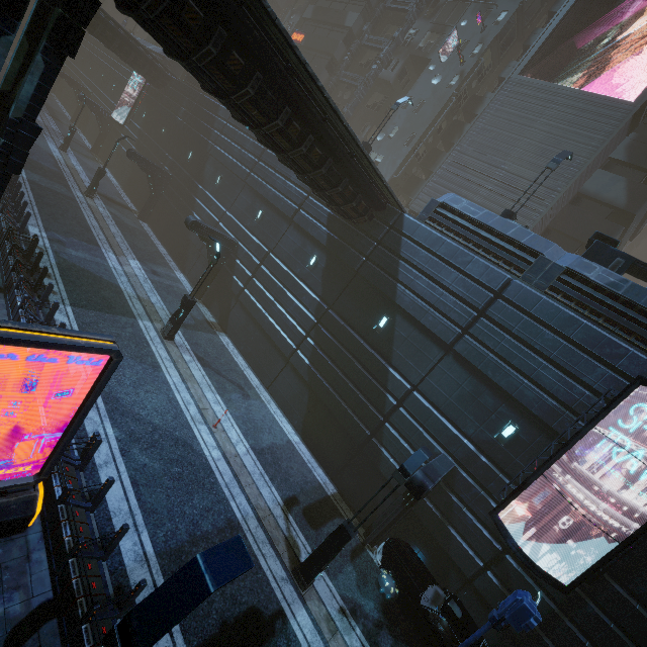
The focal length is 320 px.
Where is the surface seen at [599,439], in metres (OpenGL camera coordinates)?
(8.95, -3.75, -10.48)

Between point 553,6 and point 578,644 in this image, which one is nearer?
point 578,644

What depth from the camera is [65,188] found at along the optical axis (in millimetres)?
23797

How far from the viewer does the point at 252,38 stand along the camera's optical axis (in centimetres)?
847

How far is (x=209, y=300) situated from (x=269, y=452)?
1245 centimetres

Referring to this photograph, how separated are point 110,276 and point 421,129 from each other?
28990 mm

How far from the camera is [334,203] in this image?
15211mm

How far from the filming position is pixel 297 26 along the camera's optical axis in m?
41.3

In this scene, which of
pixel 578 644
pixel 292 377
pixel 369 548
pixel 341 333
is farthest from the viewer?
pixel 292 377

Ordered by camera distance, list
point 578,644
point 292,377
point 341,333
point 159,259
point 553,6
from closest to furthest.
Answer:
point 578,644
point 341,333
point 292,377
point 159,259
point 553,6

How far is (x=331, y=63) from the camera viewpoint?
3509cm

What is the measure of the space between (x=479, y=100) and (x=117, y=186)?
36.0 meters

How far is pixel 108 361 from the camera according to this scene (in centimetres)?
599

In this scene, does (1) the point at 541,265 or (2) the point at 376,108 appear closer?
(1) the point at 541,265

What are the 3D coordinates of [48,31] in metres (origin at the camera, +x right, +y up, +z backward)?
(-5.74, 6.07, -6.74)

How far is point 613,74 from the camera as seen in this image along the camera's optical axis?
38.4m

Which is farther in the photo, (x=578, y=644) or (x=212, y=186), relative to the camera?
(x=212, y=186)

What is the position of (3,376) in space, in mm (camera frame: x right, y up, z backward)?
(-9280, -1539, -9383)

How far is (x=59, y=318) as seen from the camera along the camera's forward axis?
12.7m

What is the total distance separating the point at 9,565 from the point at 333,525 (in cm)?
989

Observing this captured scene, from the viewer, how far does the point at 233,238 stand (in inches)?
856

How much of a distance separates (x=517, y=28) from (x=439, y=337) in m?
34.0

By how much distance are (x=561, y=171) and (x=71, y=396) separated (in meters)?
30.1
